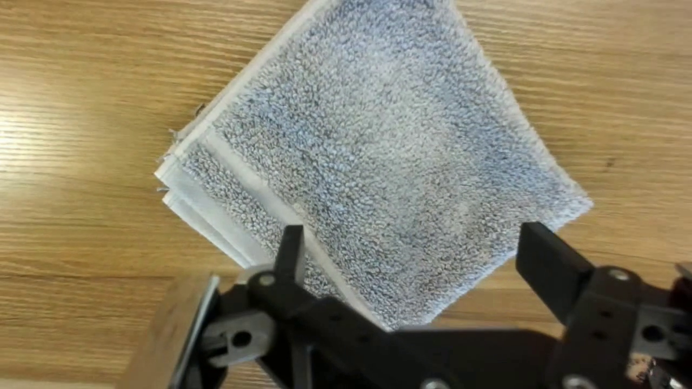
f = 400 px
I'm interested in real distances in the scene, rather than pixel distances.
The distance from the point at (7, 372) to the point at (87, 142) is 16 centimeters.
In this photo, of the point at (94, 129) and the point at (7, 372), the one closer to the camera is the point at (94, 129).
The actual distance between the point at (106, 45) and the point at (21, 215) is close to 10 centimeters.
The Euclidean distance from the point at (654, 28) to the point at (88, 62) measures 25 centimeters.
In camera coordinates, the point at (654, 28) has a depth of 18 centimeters.
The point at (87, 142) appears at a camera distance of 19 centimeters.
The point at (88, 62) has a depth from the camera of 18 centimeters.
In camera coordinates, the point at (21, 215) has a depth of 20 centimeters.
